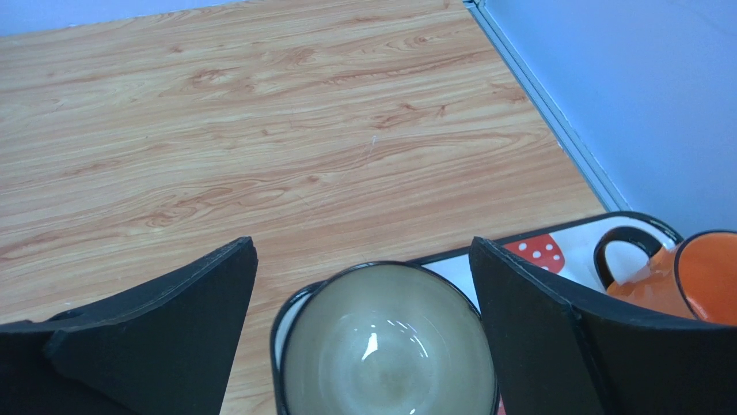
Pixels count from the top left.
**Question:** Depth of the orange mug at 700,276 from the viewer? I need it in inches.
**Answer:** 9.7 in

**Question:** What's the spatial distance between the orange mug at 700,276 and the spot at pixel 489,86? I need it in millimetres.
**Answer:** 279 mm

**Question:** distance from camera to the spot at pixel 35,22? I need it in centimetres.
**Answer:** 48.7 cm

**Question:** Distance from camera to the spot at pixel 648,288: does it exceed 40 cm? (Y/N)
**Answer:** N

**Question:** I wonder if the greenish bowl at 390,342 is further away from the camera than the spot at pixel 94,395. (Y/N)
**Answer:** Y

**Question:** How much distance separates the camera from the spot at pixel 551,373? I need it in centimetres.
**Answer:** 8.6 cm

